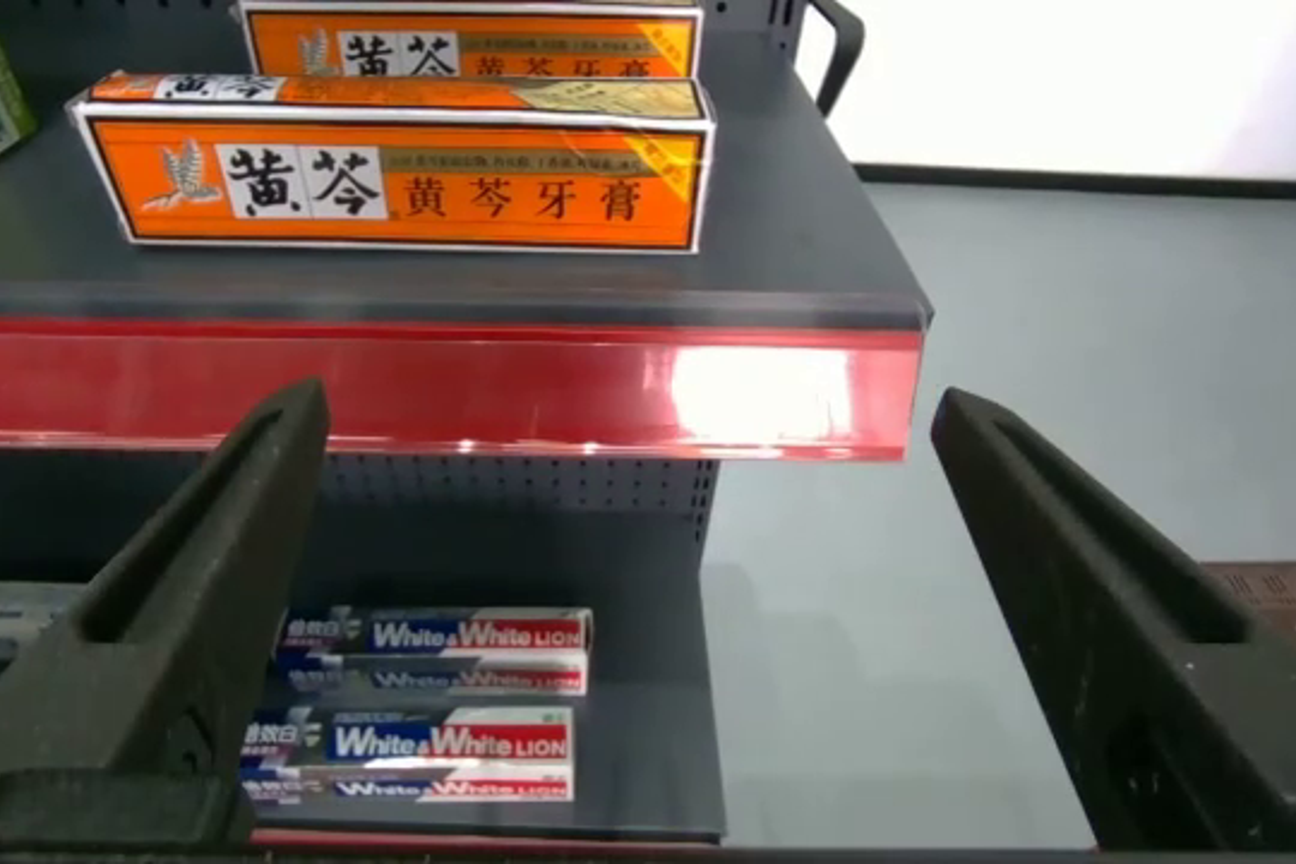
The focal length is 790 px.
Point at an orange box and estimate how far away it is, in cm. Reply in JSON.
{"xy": [246, 159], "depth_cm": 24.3}
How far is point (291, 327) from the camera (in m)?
0.244
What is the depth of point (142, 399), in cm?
25.4
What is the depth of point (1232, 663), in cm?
7.4
